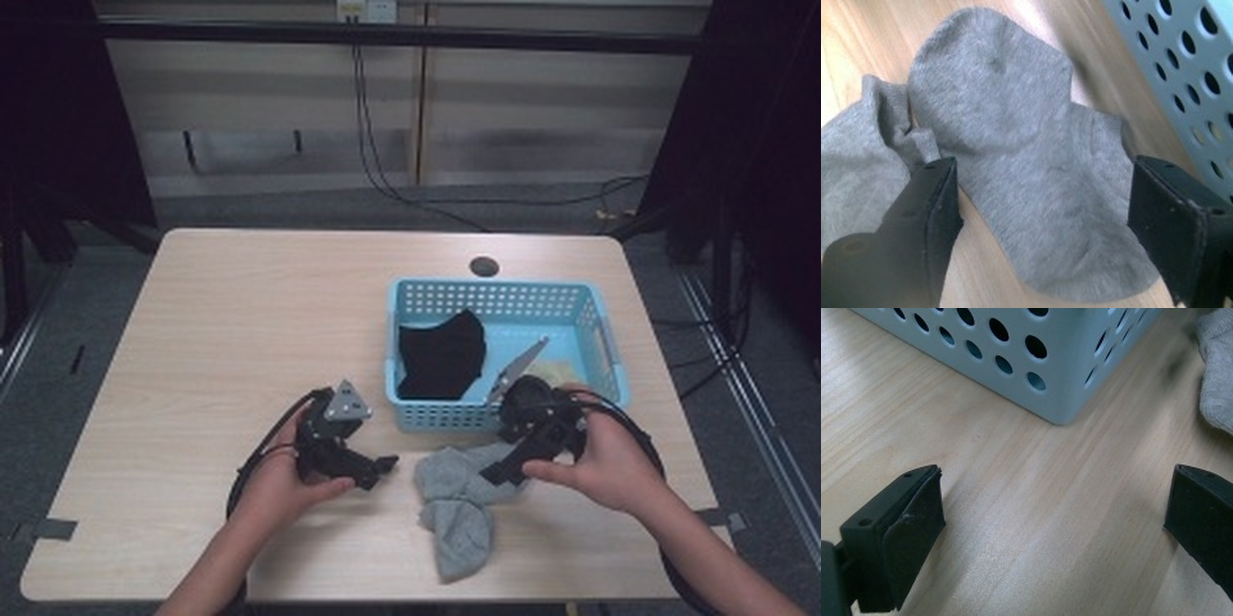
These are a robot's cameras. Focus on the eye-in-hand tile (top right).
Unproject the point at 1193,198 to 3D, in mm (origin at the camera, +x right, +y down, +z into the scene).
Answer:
(37, 10, 76)

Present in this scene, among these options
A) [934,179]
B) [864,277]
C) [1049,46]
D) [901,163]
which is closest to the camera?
[864,277]

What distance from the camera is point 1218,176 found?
0.138m

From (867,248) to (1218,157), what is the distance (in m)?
0.123

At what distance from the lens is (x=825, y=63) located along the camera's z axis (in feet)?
0.582

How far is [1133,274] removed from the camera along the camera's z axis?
0.479 ft

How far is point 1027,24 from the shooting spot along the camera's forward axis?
17.1cm

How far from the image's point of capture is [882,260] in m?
0.063

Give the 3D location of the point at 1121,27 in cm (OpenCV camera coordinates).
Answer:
(4.3, -5.9, 16.0)

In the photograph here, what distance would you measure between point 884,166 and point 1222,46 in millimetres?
123

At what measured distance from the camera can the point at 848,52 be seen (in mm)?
177

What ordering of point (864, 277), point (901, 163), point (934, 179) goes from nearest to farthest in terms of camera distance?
point (864, 277)
point (934, 179)
point (901, 163)

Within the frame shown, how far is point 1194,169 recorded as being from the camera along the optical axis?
0.518ft

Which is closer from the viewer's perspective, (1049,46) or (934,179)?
(934,179)

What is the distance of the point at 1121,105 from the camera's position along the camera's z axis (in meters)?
0.164

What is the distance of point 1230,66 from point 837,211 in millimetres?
162

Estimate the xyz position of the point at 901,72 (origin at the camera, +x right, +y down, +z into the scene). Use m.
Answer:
(-0.065, -0.042, 0.174)

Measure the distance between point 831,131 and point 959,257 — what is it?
0.265 feet

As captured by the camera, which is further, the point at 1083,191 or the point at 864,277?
the point at 1083,191

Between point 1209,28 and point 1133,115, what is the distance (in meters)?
0.066

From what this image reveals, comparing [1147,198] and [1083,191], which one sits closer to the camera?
[1147,198]

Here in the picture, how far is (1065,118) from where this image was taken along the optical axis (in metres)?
0.161

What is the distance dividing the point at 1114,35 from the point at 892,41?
0.113 meters
